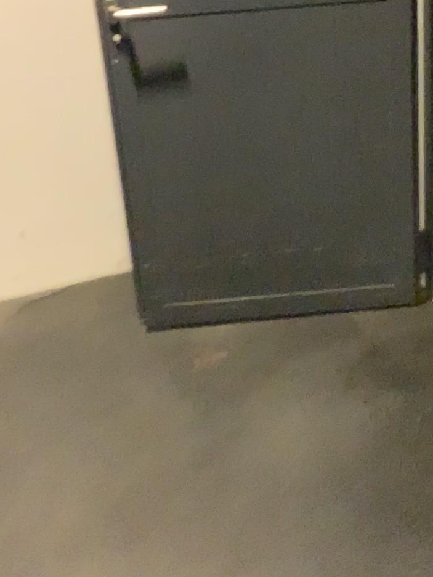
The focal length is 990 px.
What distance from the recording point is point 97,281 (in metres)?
3.49

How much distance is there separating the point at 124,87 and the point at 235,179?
16.4 inches

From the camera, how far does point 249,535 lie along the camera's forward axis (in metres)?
2.23

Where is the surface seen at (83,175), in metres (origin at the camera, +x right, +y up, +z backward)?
(-0.45, 0.38, -3.33)

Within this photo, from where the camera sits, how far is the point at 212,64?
106 inches

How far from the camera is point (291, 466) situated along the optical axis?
8.01 ft

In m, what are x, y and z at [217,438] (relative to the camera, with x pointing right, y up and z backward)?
(0.00, -0.38, -2.58)

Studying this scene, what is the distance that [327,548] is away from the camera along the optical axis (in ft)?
7.11

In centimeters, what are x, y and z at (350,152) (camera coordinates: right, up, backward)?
(39, 39, -282)

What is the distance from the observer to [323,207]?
2894mm

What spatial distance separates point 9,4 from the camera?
302 centimetres

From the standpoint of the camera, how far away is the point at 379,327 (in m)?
3.00

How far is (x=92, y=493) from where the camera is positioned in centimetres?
243
